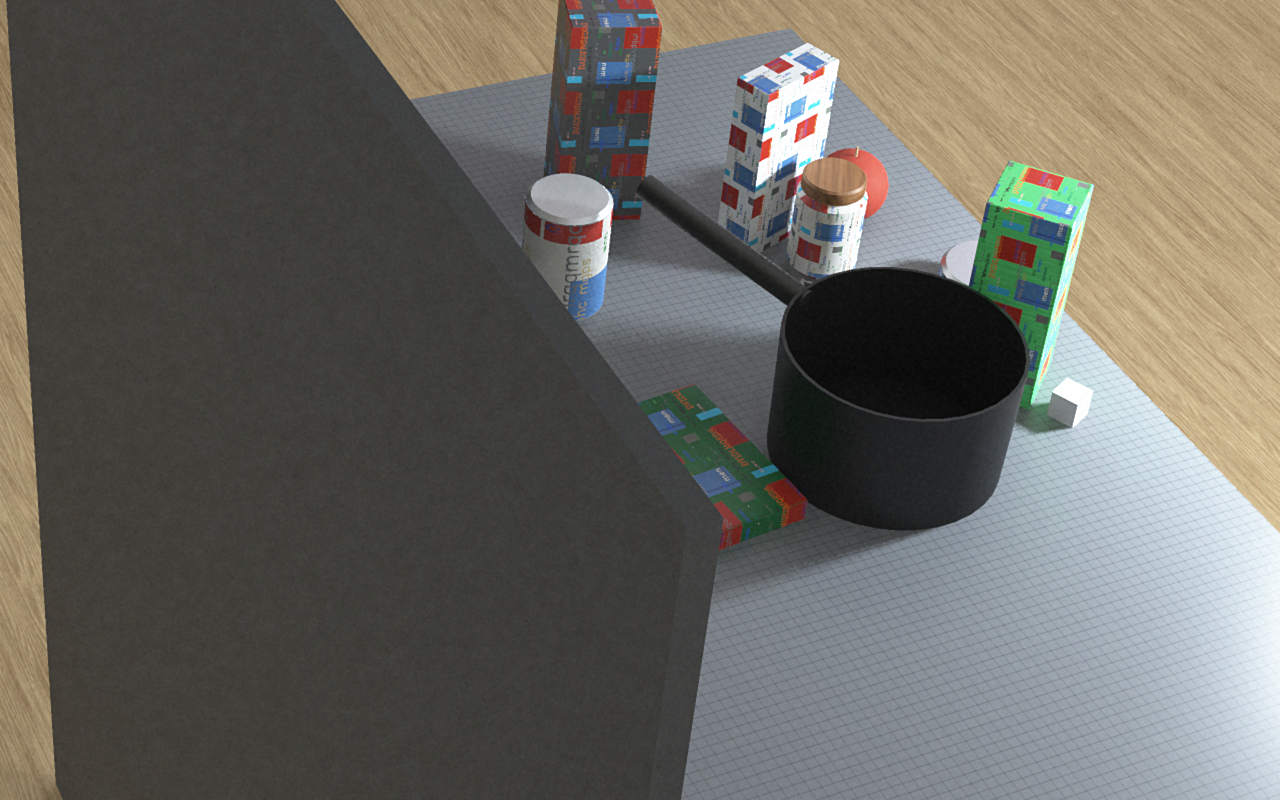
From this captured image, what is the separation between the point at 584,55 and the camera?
2.302 m

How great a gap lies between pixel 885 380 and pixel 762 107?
10.11 inches

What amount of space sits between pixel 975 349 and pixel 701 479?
0.268 m

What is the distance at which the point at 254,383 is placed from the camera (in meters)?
1.865

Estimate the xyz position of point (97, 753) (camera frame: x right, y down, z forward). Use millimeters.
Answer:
(-540, 352, 2661)

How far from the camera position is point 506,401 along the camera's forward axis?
1.436 m

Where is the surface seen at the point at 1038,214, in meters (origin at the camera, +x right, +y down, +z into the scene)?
(0.321, -0.149, 2.153)

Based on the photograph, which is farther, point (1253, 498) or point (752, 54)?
point (1253, 498)

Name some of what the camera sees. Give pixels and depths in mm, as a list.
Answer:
- block (1069, 402): 2237 mm
- jar (827, 217): 2330 mm

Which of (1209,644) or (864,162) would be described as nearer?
(1209,644)

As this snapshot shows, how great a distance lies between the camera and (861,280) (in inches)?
86.82

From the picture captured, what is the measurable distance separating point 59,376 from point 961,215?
0.841 meters

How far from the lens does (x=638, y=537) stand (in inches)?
51.77

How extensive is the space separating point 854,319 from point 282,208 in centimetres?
65.7

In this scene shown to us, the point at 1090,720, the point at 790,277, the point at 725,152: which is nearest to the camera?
the point at 1090,720

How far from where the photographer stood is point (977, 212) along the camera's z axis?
3932 millimetres

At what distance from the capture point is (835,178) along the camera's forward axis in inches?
91.88

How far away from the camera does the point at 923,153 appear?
404.2 cm
